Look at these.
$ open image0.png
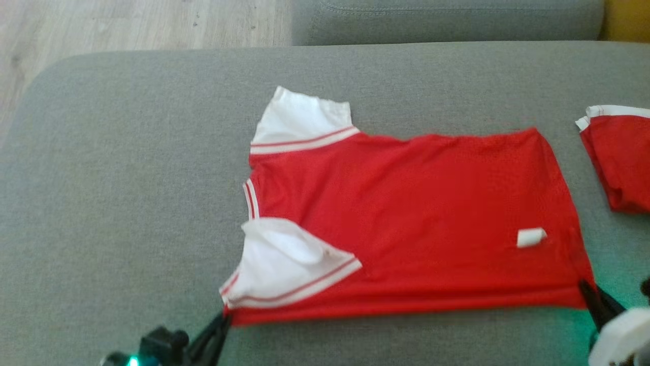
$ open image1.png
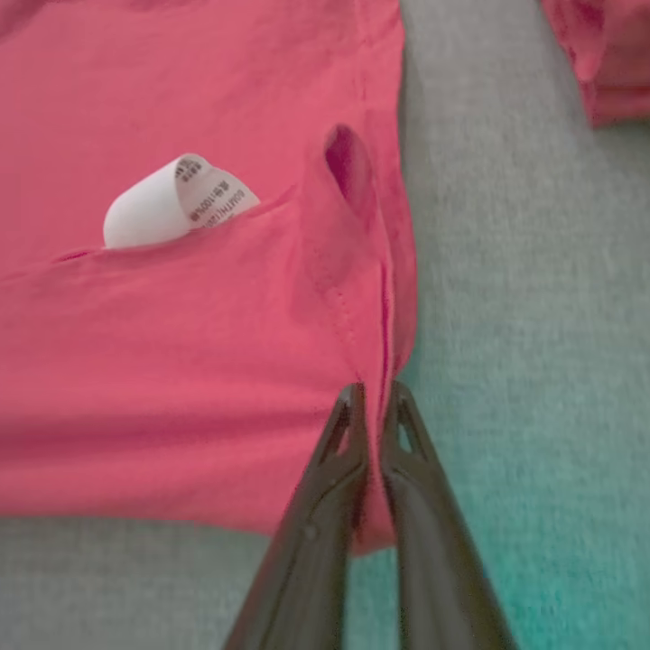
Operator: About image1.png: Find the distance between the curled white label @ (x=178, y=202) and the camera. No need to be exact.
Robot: About 5 in.
